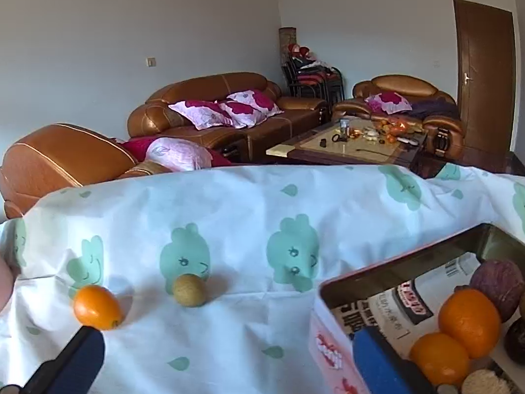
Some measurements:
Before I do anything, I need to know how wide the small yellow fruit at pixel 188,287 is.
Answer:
2.5 centimetres
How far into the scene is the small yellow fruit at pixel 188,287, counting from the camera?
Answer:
22.1 centimetres
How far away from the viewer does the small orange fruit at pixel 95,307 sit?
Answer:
20.5 centimetres
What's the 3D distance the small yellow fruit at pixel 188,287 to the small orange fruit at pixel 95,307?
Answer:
7.2 centimetres
